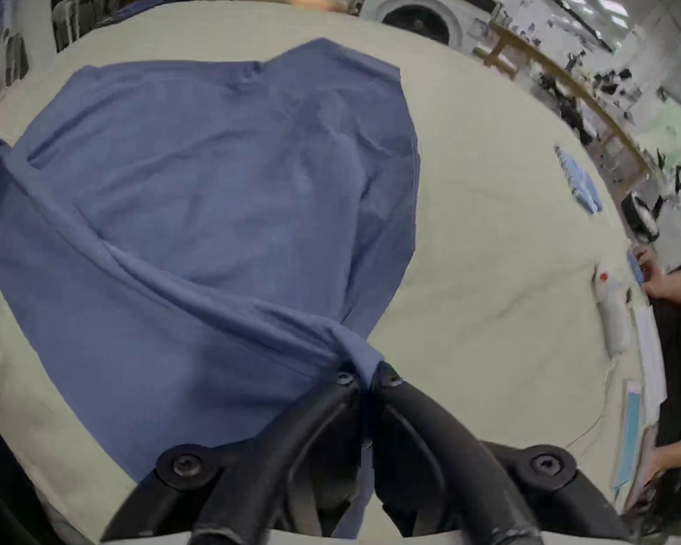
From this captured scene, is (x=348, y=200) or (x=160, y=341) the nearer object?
(x=160, y=341)

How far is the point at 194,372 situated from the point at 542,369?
0.249m

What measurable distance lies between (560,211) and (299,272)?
1.199 ft

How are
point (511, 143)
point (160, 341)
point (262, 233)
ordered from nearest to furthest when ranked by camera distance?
point (160, 341)
point (262, 233)
point (511, 143)

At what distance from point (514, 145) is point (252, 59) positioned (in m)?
0.428

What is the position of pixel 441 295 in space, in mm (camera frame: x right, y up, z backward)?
(72, -17, -170)

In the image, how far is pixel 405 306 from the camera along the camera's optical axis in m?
0.161

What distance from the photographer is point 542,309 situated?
0.601 ft

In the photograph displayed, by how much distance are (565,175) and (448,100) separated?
10.77 inches

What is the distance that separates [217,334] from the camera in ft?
0.377

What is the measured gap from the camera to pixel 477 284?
7.07 inches

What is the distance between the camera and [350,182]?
15.7 cm

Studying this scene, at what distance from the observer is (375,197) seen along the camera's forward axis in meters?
0.162

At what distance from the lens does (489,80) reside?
0.453 meters

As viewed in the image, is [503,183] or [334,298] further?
[503,183]

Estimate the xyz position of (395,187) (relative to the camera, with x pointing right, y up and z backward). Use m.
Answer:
(0.039, 0.061, -0.170)

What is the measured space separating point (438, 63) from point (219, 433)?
68.3 cm

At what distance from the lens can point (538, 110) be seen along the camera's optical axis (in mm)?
469

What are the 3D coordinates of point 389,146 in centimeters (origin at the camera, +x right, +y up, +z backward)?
(4.1, 10.8, -19.6)

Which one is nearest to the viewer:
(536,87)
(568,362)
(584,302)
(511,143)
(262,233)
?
(262,233)

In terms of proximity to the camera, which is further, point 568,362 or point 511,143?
point 511,143

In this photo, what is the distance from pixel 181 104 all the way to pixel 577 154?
2.748 feet

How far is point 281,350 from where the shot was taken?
0.117 m
